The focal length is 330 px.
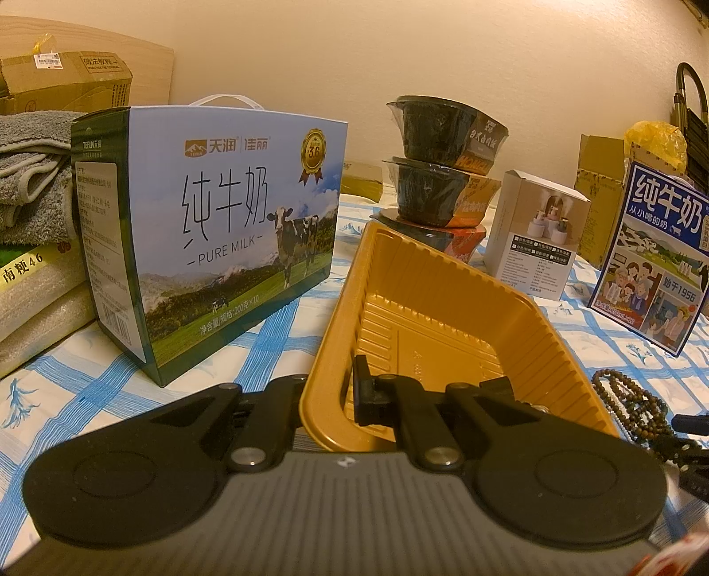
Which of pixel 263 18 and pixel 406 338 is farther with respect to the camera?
pixel 263 18

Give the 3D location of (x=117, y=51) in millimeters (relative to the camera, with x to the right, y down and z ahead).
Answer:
(-751, -758, 697)

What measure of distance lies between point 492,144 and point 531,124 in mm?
935

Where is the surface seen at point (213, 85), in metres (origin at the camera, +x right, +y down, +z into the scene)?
(-0.526, -0.787, 1.092)

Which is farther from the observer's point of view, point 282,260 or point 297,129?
point 282,260

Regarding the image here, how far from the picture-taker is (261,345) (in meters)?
0.290

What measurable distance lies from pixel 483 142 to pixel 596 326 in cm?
33.9

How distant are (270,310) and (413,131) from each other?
0.295 metres

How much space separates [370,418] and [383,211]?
0.419 metres

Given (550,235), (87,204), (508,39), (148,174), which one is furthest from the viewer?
(508,39)

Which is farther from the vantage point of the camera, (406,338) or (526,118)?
(526,118)

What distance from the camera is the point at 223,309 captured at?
26.6 cm

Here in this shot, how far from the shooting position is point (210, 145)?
20.0cm

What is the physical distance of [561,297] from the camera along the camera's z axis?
0.496 meters

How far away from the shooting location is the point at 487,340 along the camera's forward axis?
0.340 m

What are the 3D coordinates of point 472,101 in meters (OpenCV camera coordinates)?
(0.491, -0.687, 1.067)

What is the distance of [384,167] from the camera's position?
1.210m

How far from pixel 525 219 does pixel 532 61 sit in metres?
1.040

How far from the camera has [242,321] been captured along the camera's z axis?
0.966 feet

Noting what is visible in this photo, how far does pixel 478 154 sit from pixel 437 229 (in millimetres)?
129

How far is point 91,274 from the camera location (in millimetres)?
230

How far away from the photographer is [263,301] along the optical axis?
0.318m

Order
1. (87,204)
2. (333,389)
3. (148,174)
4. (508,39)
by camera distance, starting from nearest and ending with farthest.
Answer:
(333,389) < (148,174) < (87,204) < (508,39)
